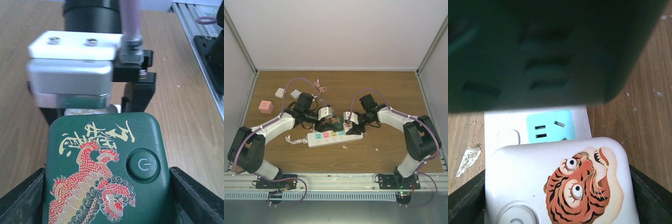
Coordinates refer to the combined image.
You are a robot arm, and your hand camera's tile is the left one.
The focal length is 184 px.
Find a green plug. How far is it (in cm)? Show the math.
Pixel: (102, 168)
Edge pixels: (45, 168), (168, 168)
Apparent size = 168 - 45 = 123 px
Actual size ≈ 5.4 cm
Depth = focal length * actual size / apparent size = 184 * 5.4 / 123 = 8.1 cm
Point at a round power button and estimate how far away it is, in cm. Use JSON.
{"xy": [145, 166], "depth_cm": 7.9}
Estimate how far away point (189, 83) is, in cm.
36.4
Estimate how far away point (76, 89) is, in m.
0.09
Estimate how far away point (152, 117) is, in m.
0.09
